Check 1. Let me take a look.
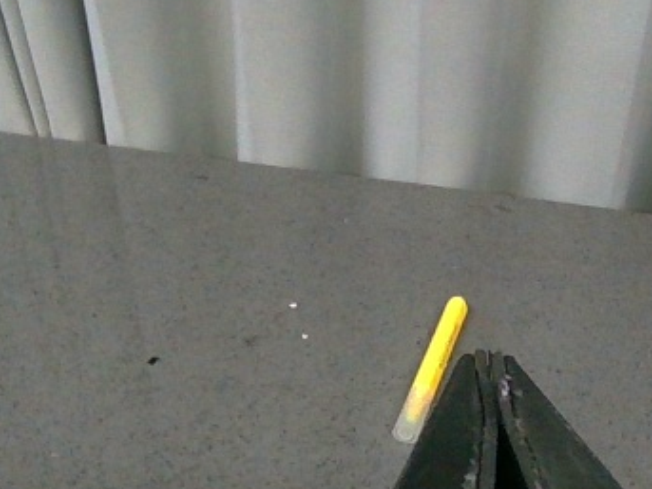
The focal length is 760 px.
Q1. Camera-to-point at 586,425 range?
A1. Maybe 17.7 in.

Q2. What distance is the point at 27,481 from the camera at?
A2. Roughly 16.9 in.

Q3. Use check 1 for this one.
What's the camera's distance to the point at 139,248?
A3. Approximately 24.4 in.

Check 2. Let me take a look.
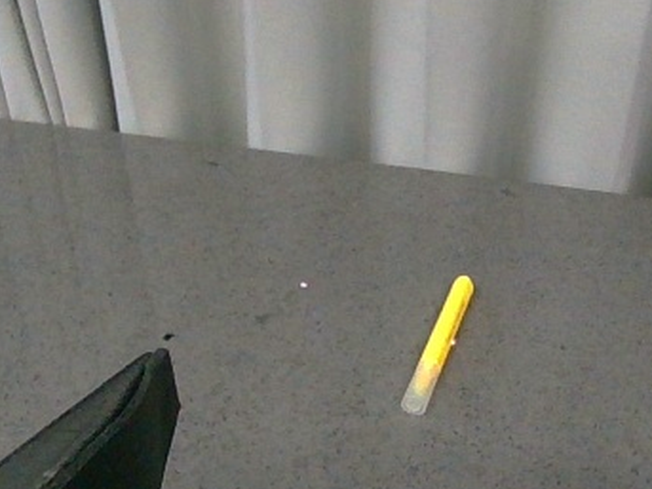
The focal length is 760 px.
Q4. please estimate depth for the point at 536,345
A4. It's 19.8 in away.

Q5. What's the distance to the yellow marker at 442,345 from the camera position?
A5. 19.4 in, roughly.

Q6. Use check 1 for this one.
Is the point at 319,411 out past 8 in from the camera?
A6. yes

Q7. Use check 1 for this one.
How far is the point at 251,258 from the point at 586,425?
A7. Around 11.2 in, point to point.

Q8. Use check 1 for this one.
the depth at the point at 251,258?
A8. Estimated at 23.8 in.

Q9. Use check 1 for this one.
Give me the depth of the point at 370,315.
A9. Estimated at 21.3 in.

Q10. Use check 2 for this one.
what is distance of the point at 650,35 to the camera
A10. Depth: 23.0 in.

